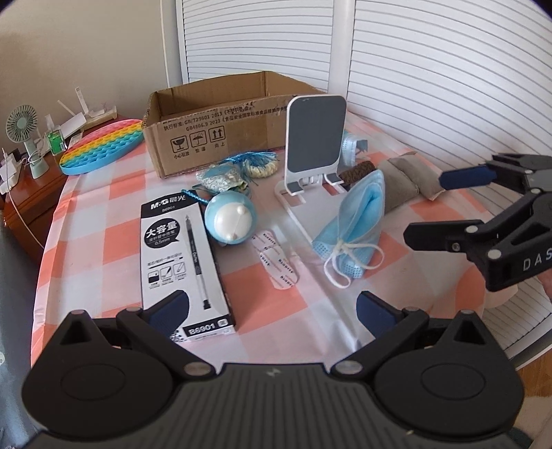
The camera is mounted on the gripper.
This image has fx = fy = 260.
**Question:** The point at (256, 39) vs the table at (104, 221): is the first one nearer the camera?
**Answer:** No

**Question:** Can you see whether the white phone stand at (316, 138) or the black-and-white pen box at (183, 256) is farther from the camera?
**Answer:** The white phone stand

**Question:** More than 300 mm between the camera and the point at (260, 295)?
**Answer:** No

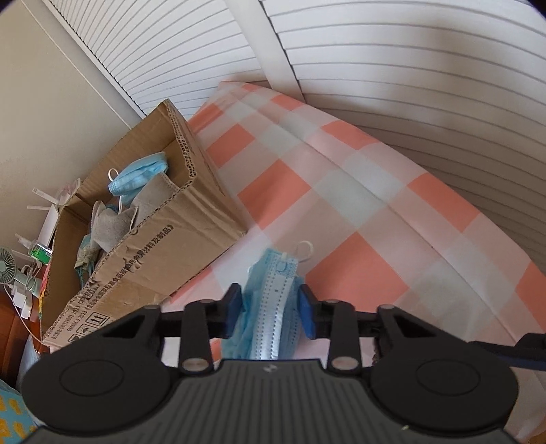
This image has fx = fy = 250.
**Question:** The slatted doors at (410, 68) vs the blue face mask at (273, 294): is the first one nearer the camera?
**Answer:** No

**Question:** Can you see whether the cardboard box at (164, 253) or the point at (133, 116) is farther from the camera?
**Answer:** The point at (133, 116)

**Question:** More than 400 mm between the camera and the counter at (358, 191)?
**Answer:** No

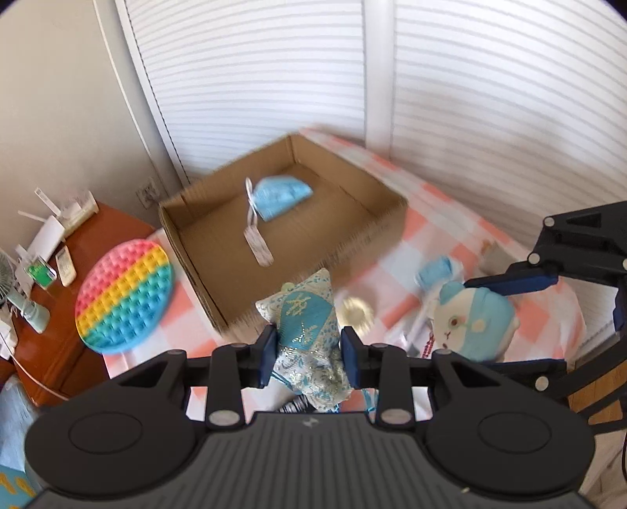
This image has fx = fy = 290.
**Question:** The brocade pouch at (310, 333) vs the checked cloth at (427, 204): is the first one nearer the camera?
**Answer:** Yes

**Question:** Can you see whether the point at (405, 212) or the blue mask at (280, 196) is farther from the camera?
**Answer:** The blue mask at (280, 196)

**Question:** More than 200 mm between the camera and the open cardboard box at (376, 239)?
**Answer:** Yes

